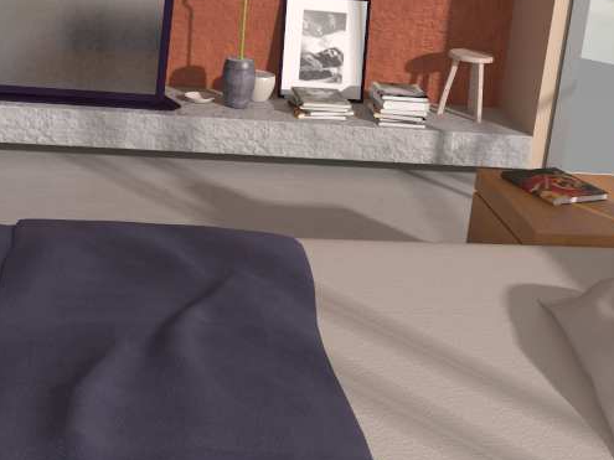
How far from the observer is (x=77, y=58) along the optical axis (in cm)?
519

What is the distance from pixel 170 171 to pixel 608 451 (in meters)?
3.49

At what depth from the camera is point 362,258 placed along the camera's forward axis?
297cm

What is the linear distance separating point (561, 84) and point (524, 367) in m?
3.27

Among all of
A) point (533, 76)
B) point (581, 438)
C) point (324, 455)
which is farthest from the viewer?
point (533, 76)

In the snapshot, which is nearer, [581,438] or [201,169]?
[581,438]

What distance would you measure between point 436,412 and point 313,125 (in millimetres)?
3261

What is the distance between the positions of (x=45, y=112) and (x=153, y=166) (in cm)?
56

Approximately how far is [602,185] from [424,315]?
1452 mm

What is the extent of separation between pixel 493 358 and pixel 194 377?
0.70 m

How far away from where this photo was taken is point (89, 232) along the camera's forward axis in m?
2.90

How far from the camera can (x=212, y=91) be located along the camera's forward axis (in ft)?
18.9

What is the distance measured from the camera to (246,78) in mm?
5402

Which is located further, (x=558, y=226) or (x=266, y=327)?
(x=558, y=226)

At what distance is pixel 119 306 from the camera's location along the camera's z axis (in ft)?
8.15

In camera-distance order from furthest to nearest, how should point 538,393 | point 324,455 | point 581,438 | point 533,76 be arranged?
1. point 533,76
2. point 538,393
3. point 581,438
4. point 324,455

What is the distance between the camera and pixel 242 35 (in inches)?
212

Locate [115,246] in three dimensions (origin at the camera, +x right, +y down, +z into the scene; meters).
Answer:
(-0.48, 0.04, 2.83)

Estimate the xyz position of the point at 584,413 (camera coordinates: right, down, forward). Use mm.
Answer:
(578, 382, 2274)

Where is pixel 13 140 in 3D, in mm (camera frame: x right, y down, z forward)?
(-1341, -414, 5180)

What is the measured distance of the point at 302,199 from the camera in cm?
513

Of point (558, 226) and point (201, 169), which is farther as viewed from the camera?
point (201, 169)

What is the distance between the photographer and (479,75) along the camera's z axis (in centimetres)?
565
